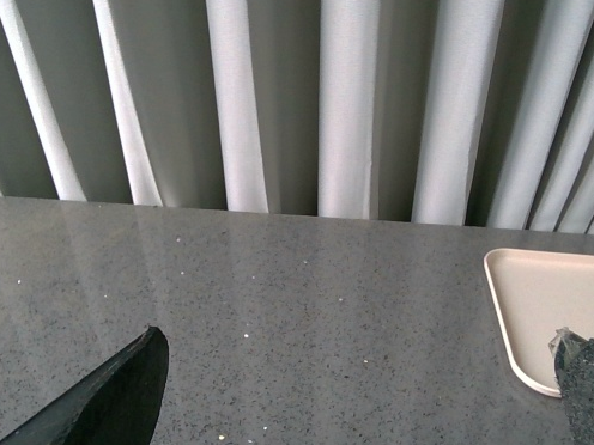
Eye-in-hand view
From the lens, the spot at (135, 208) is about 0.69 metres away.
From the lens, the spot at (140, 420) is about 0.09 metres away.
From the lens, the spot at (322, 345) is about 0.44 metres away.
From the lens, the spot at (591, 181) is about 0.57 metres away.
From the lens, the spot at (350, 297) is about 0.50 metres away.
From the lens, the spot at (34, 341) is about 0.45 metres away.
